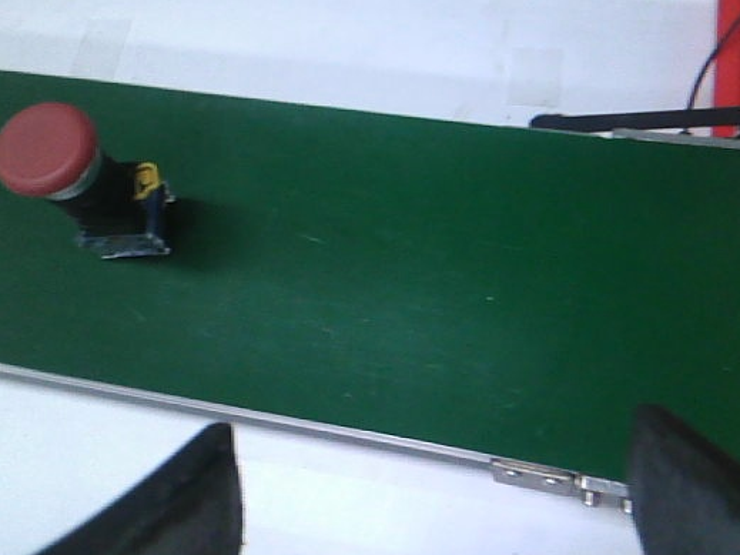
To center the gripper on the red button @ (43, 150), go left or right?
Easy: left.
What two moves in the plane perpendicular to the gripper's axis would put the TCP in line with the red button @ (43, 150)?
It's 13.9 cm to the left and 2.5 cm up.
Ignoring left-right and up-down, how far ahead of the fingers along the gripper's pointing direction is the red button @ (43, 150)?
The red button @ (43, 150): 15.6 cm.
